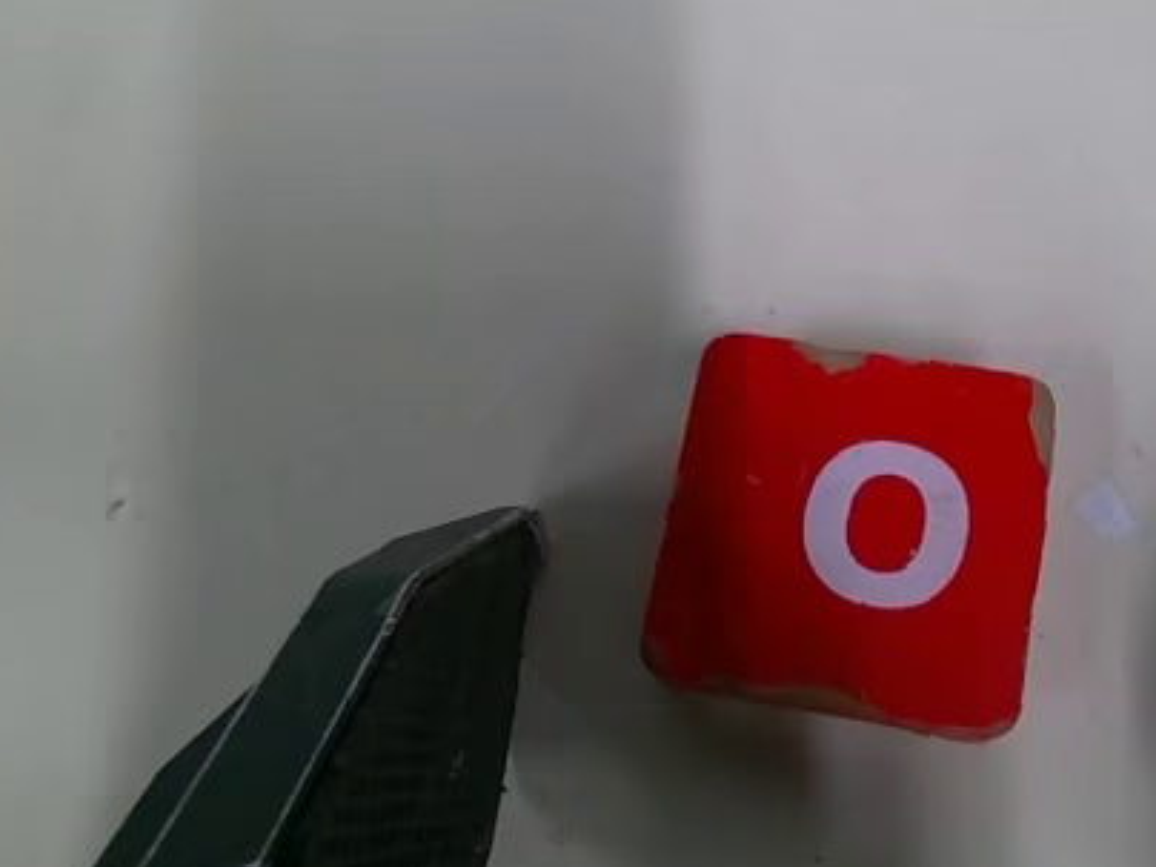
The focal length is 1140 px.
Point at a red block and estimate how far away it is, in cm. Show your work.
Pixel: (856, 505)
Endpoints: (674, 498), (1037, 566)
Apparent size = sqrt((1037 - 674)^2 + (566 - 498)^2) = 369 px
True size: about 3.1 cm
Distance from the camera = focal length * true size / apparent size = 1140 * 3.1 / 369 = 9.6 cm
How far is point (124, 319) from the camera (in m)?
0.111
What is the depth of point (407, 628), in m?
0.074
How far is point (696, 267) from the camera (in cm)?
11.1
